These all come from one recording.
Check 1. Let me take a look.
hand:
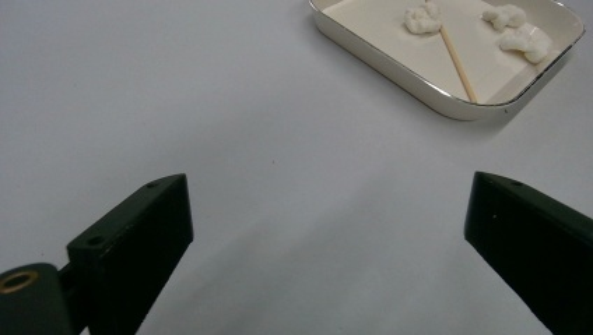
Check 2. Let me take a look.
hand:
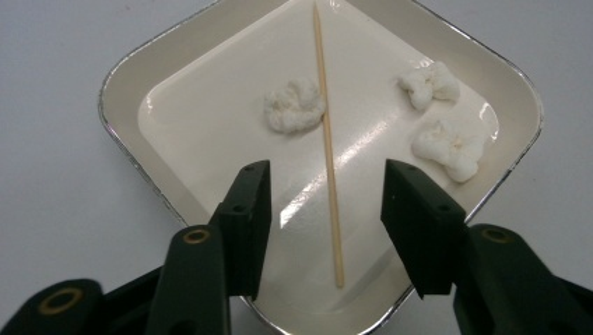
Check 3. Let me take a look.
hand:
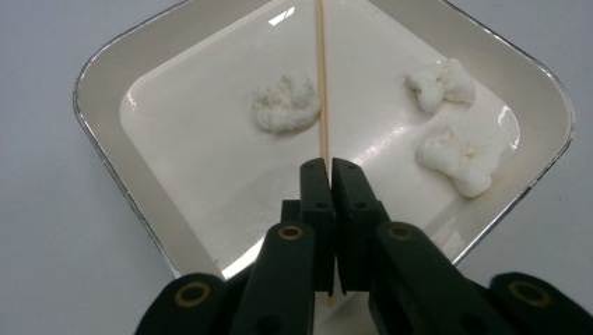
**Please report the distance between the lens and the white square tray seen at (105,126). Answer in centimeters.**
12.1 cm

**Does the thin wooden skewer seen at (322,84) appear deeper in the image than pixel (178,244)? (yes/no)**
yes

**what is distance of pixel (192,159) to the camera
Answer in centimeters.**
12.4 cm

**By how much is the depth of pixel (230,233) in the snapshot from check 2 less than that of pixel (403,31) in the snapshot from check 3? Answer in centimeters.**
7.9 cm

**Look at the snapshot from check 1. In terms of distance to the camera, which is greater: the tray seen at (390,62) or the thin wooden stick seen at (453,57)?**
the thin wooden stick

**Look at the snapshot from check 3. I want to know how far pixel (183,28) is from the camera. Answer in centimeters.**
14.0 cm

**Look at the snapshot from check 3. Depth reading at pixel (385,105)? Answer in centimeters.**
13.1 cm

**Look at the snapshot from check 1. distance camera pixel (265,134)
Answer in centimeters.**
16.1 cm

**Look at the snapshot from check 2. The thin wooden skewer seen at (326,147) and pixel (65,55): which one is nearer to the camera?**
the thin wooden skewer seen at (326,147)

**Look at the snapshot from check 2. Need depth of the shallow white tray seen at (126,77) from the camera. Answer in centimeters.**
13.6 cm

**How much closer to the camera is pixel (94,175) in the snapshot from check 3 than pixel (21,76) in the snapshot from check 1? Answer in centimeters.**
5.3 cm

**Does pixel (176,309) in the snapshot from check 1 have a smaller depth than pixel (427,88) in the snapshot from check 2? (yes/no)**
yes

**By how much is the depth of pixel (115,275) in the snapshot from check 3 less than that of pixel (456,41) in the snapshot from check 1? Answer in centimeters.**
10.6 cm

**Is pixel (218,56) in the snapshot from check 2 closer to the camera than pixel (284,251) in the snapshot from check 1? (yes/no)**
no

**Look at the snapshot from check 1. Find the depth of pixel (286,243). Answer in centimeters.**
12.9 cm

